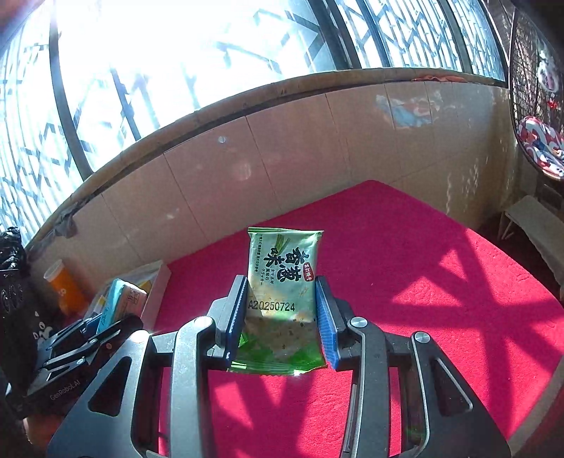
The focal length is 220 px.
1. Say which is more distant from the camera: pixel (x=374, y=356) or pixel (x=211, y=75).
pixel (x=211, y=75)
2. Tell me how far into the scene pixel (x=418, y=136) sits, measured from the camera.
21.2 inches
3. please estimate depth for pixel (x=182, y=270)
18.4 inches
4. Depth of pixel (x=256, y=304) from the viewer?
4.2 inches
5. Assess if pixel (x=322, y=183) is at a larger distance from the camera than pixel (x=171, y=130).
yes
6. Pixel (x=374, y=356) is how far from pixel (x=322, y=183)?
19.8 inches
